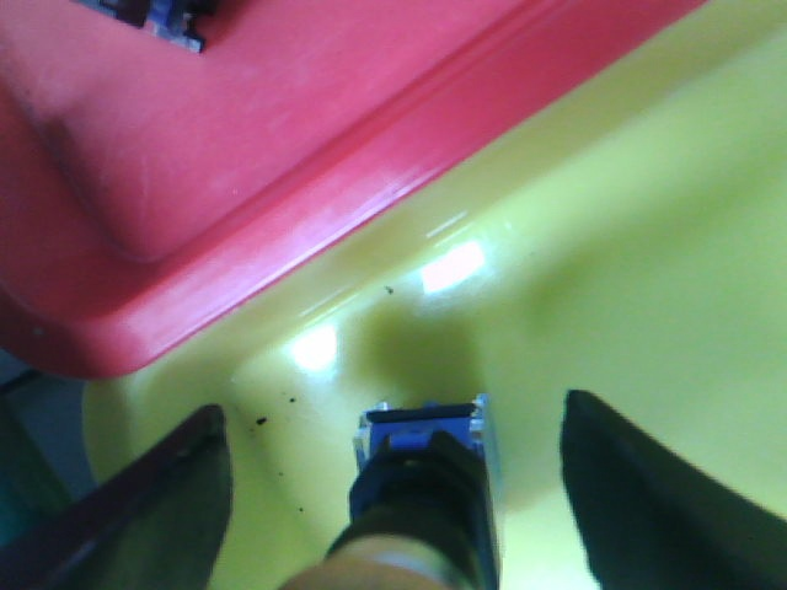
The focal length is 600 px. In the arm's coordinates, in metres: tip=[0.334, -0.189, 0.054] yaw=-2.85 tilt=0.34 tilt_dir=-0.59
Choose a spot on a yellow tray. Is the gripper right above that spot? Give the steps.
Yellow tray: pixel (603, 252)
Going straight down, the gripper lands at: (422, 414)
Offset right in the image ≈ 0.040 m
Offset up in the image ≈ 0.034 m
Image right, in the arm's axes = (cos(yaw), sin(yaw)) = (cos(-2.85), sin(-2.85)) = (-0.958, -0.287)
Image up, in the arm's axes = (-sin(yaw), cos(yaw)) = (0.287, -0.958)
Move = offset right · image right + offset up · image up = 0.040 · (-0.958, -0.287) + 0.034 · (0.287, -0.958) = (-0.029, -0.044) m
New position = tip + move = (0.334, -0.189) + (-0.029, -0.044) = (0.305, -0.233) m
Length of the move = √((-0.029)² + (-0.044)²) = 0.053 m
Lined up (within 0.02 m)? 0.053 ≥ 0.02, so no
